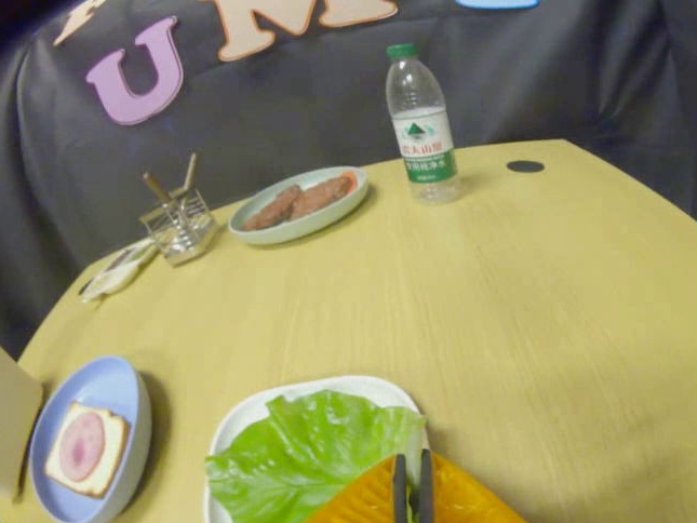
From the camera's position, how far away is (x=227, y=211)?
68.0cm

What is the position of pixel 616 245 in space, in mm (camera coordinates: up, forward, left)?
(31, 273, -254)

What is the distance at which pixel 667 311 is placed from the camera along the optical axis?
0.189m

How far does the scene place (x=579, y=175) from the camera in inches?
16.24

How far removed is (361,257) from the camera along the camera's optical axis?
374mm

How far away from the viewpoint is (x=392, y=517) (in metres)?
0.081

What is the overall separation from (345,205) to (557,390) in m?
0.353

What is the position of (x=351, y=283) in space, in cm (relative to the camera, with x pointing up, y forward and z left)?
(-2.4, 34.1, -0.3)

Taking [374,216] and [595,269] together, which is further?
[374,216]

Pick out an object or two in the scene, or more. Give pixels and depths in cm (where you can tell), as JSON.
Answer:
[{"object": "pale wooden tabletop", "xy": [586, 354], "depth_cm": 18.8}, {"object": "leafy greens", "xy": [304, 457], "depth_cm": 16.4}, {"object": "white tray", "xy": [239, 425]}, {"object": "blue plate", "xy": [98, 387]}, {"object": "bread", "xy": [86, 450]}]

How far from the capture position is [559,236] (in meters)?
0.310

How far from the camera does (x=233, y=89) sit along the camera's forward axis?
0.709 metres

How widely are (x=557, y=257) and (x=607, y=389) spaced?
6.30 inches

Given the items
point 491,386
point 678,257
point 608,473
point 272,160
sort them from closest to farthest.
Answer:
point 608,473 < point 491,386 < point 678,257 < point 272,160

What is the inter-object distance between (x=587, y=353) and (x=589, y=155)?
0.459 m

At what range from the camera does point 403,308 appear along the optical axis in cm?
28.7

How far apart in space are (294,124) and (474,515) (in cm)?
83.7

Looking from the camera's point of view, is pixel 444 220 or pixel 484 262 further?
pixel 444 220
